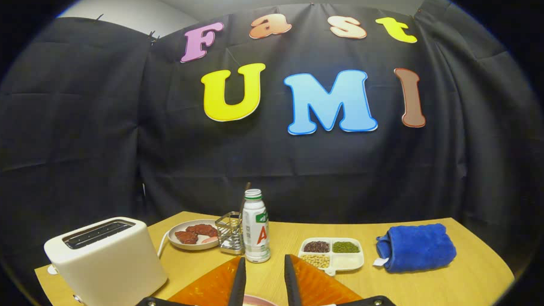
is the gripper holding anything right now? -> no, nothing visible between the fingers
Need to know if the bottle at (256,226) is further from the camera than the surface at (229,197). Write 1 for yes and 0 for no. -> 0
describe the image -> A gripper with orange fingers faces a wooden table with a white toaster, a plate of reddish-brown food, a metal rack, a white bottle, a divided tray of small grains or beans and a folded blue towel, in front of a black curtain with colorful letters spelling Fast UMI.
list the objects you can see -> toaster, plate of food, metal rack, bottle, divided tray, blue towel, table, letters, black curtain
